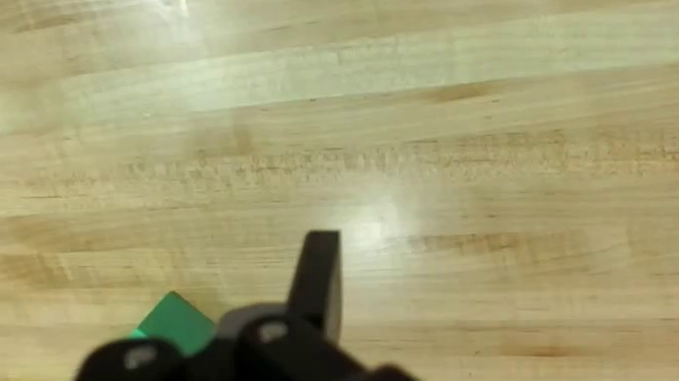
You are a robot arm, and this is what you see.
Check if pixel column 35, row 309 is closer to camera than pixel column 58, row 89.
no

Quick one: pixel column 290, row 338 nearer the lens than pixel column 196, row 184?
yes

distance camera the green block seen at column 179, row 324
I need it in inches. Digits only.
16.9

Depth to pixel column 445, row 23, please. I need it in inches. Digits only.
12.4

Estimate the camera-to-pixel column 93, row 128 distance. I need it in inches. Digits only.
15.9

